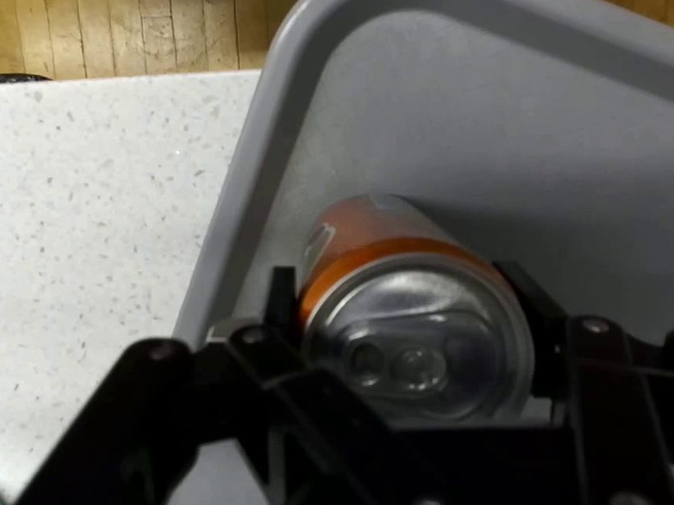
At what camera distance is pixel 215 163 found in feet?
0.761

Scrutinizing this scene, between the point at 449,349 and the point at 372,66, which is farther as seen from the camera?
the point at 372,66

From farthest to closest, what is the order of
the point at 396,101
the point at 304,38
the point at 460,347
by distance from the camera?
the point at 396,101 > the point at 304,38 > the point at 460,347

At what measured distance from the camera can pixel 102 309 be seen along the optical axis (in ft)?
0.812

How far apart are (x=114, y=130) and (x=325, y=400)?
17.8 centimetres

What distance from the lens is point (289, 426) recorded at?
92mm

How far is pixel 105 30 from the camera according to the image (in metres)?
1.027

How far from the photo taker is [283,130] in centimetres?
21.9

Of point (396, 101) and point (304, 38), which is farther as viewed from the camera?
point (396, 101)

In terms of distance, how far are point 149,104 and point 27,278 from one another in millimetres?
96

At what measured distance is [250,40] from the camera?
103.9cm

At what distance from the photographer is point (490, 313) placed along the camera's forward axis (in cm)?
13.7

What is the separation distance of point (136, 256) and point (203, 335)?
0.046 meters

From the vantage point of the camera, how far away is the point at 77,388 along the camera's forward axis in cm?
25.7

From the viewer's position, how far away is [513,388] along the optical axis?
14.1cm

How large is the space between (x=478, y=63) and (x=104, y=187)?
0.159 meters

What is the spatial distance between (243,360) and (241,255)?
12.2cm

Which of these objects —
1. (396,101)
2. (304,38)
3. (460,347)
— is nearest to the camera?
(460,347)

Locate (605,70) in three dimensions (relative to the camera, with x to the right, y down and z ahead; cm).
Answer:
(10.0, -6.9, 22.2)

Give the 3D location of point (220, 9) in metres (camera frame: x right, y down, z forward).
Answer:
(-0.215, -0.447, 1.022)

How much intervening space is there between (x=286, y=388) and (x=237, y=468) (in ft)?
0.631

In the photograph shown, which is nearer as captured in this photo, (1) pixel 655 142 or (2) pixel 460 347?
(2) pixel 460 347

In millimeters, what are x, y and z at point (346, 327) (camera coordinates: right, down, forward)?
(2, 18, 138)
